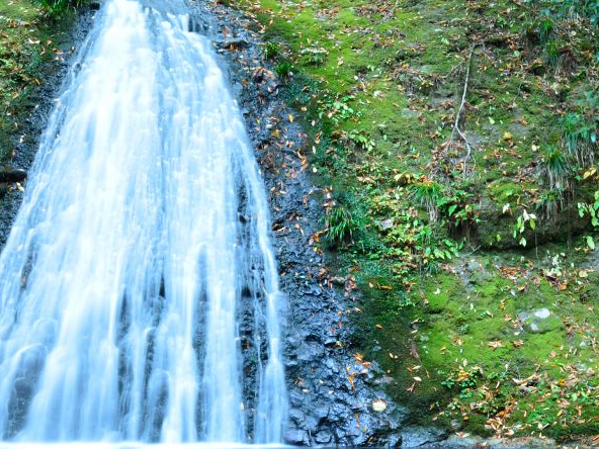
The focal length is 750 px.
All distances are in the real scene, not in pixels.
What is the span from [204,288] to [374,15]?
5.32m

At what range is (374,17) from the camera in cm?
1101

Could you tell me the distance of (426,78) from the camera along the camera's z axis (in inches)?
384

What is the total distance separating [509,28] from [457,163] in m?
2.72

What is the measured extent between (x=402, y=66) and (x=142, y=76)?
3282 mm

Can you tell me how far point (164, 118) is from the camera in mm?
9282

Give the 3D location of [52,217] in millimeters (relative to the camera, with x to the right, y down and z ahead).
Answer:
(-2521, -54, 8321)

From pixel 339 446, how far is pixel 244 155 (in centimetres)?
380

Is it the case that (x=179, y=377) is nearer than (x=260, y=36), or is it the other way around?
(x=179, y=377)

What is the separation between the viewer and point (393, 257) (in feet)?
26.4

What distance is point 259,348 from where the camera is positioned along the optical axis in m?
7.41

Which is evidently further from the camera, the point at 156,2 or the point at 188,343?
the point at 156,2

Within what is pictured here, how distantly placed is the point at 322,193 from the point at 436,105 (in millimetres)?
2033

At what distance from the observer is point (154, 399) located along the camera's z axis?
7.09m

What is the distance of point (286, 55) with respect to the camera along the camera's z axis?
33.9 feet

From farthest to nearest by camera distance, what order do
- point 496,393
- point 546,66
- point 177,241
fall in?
point 546,66
point 177,241
point 496,393

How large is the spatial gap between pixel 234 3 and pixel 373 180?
4480mm

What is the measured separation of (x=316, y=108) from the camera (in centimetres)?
955

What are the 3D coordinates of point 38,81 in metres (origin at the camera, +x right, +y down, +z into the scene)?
(-3.04, -1.69, 9.65)

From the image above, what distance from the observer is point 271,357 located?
7.35m

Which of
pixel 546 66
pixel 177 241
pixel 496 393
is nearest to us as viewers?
pixel 496 393

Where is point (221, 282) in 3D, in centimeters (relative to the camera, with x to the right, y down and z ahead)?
(-78, 60, 788)
